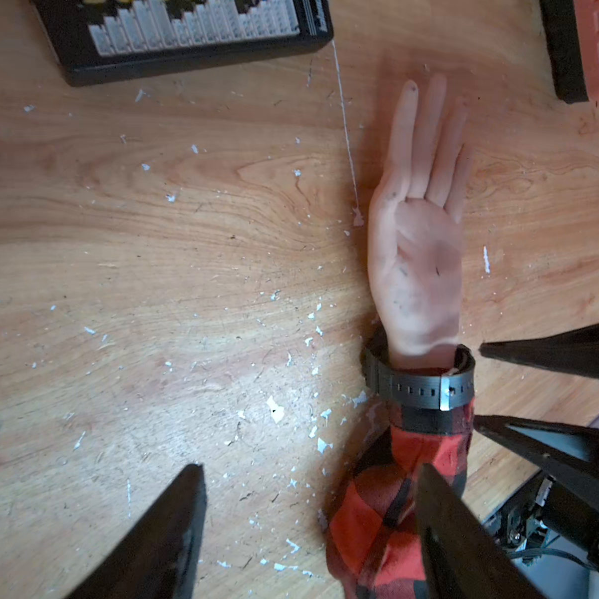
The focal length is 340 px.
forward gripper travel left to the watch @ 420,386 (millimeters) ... 115
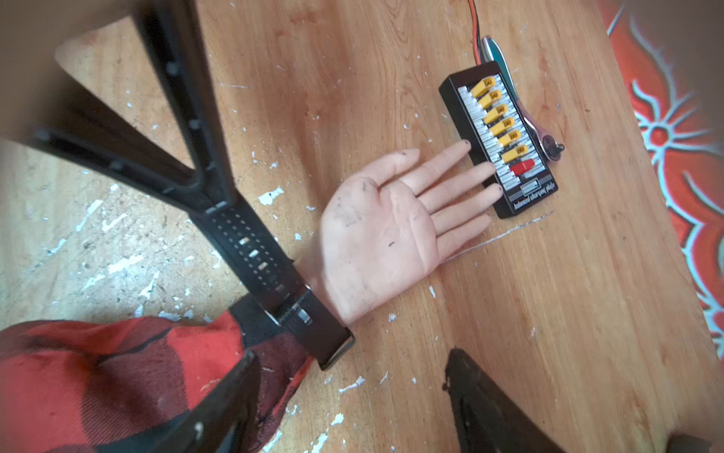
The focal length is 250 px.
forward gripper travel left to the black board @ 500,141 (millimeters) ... 196
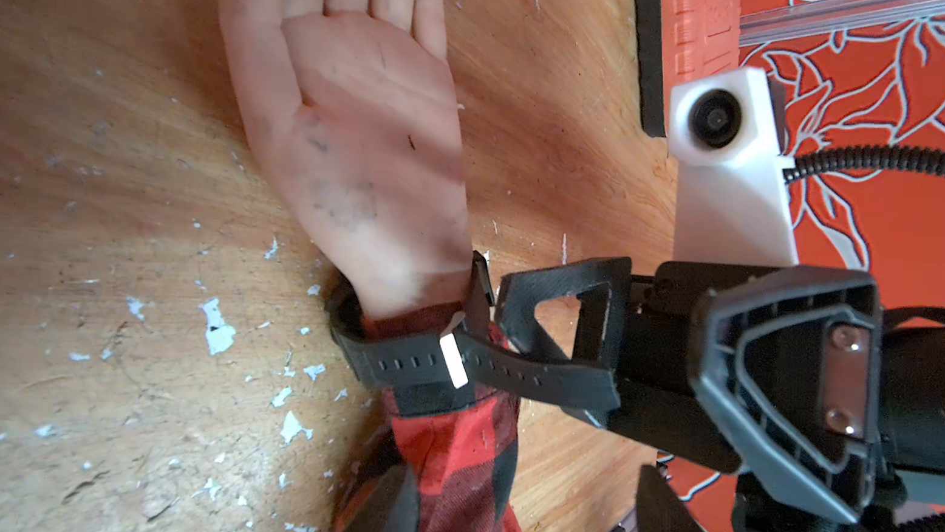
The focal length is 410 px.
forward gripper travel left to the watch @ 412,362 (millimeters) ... 61
